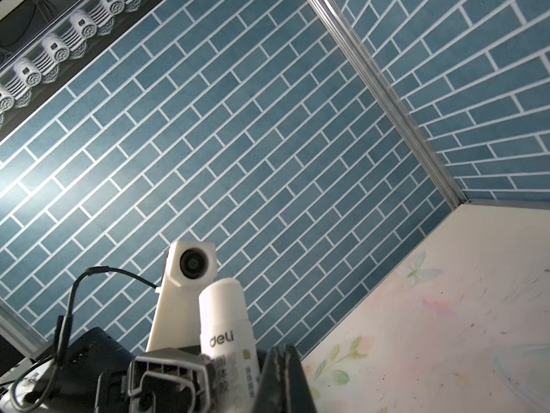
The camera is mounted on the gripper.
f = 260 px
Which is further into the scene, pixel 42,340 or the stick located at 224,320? Pixel 42,340 is more distant.
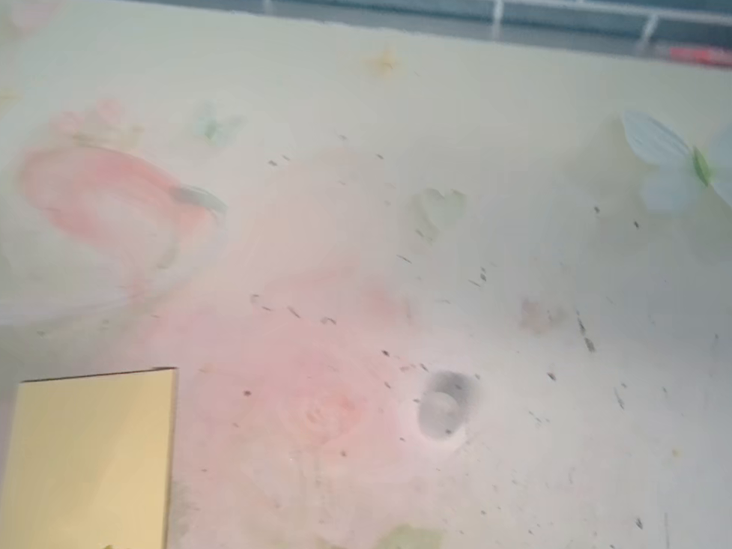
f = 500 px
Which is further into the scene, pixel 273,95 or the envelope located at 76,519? Pixel 273,95 is more distant.
